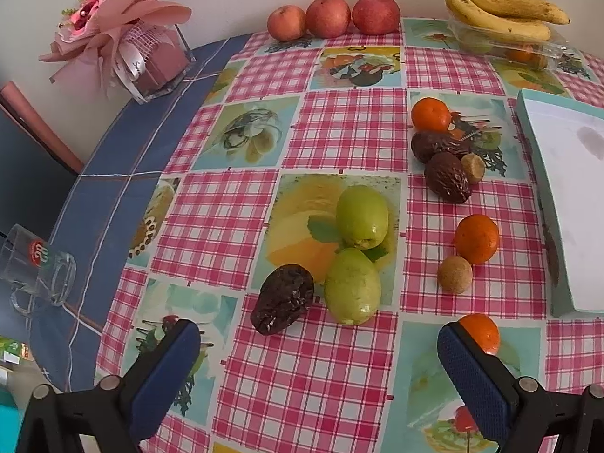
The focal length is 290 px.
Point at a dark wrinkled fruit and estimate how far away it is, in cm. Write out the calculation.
Position in the image: (281, 297)
Edge pixels: (263, 282), (298, 317)
Apparent span = sqrt((298 - 263)^2 + (317 - 282)^2) = 49 px
Physical span: about 3.6 cm
Distance = focal length * physical span / apparent span = 290 * 3.6 / 49 = 21.3 cm
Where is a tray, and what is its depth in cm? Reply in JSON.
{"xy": [544, 199], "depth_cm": 18.9}
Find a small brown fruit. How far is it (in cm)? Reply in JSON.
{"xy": [453, 275], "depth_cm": 17.9}
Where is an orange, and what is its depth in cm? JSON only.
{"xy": [479, 331], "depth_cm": 15.1}
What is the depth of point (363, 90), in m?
0.308
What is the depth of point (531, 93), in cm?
21.7
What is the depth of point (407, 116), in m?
0.279
